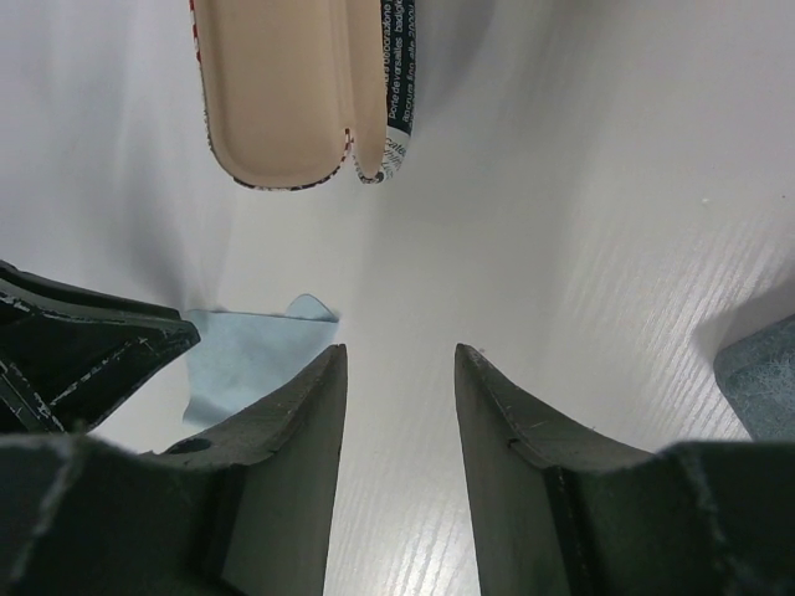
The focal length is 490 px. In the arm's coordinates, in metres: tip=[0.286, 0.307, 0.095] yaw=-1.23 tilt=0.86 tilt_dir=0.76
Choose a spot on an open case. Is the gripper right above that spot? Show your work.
Open case: at (298, 87)
Going straight down, the gripper lands at: (472, 318)
Error right in the picture: about -0.080 m
Error up in the picture: about 0.106 m
Picture right, in the arm's axes = (cos(yaw), sin(yaw)) = (cos(-1.23), sin(-1.23)) = (0.334, -0.942)
Picture up, in the arm's axes = (-sin(yaw), cos(yaw)) = (0.942, 0.334)
Move = error right * picture right + error up * picture up = -0.080 * (0.334, -0.942) + 0.106 * (0.942, 0.334) = (0.073, 0.111) m
Goal = tip + move = (0.286, 0.307) + (0.073, 0.111) = (0.359, 0.418) m
Distance to move = sqrt(0.073^2 + 0.111^2) = 0.133 m
Lined up (within 0.02 m)? 0.133 >= 0.02, so no
